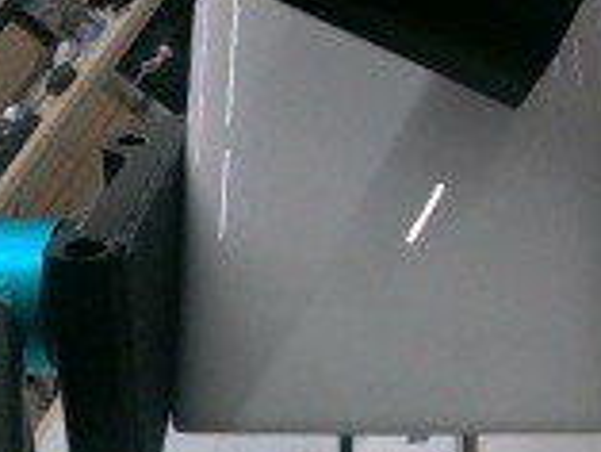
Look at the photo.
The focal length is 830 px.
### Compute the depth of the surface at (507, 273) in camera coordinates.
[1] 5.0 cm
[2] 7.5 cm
2

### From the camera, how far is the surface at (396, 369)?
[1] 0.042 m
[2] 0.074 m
2

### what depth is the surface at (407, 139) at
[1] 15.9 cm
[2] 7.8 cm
2

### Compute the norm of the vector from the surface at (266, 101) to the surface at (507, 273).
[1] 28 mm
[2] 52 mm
1

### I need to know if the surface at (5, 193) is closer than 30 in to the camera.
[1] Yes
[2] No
2

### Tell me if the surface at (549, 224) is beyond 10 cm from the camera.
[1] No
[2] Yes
1

